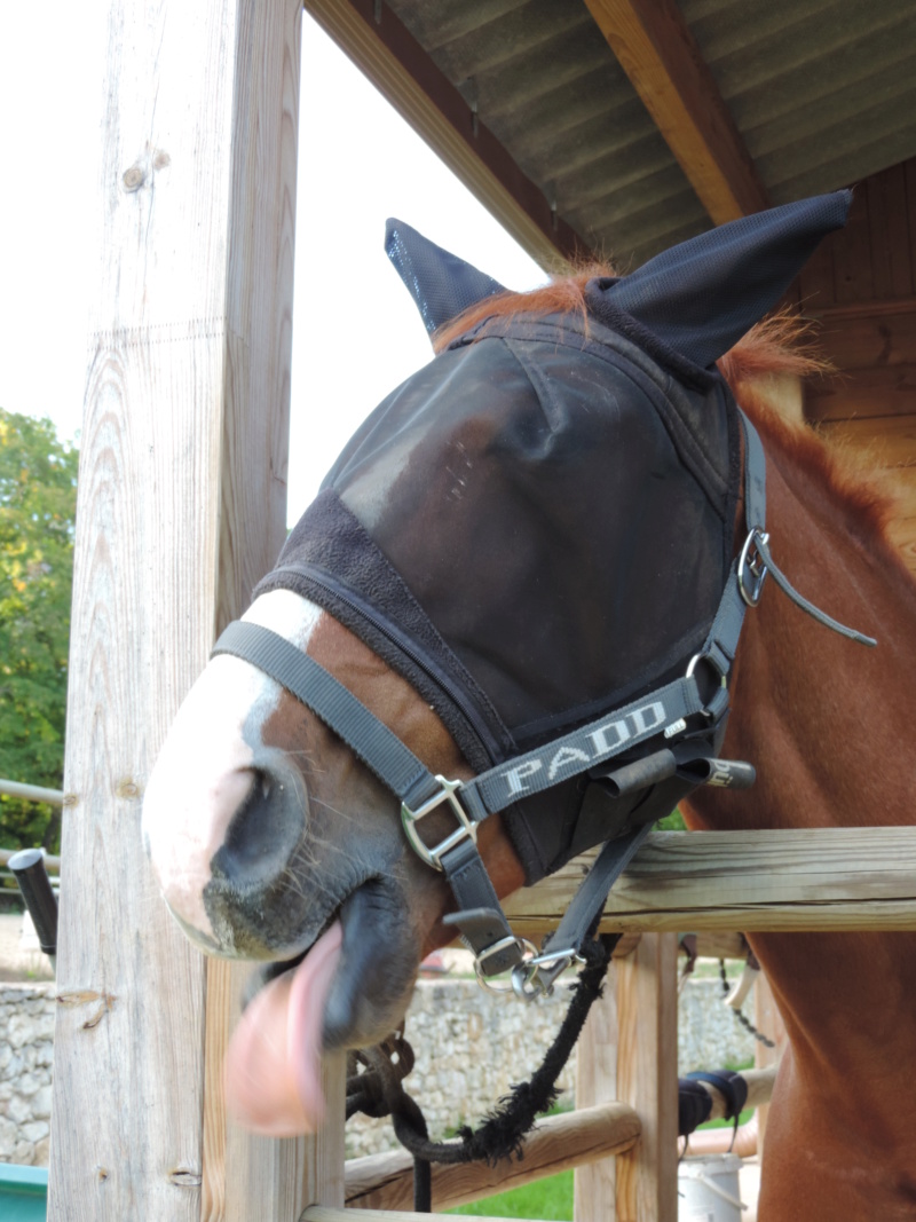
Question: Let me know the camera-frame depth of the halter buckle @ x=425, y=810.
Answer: 0.901 m

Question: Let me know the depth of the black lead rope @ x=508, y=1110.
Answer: 1.165 m

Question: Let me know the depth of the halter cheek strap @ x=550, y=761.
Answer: 0.948 m

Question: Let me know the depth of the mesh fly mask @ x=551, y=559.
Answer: 0.966 m

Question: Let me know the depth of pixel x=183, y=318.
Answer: 1.106 m

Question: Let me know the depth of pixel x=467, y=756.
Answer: 0.931 m

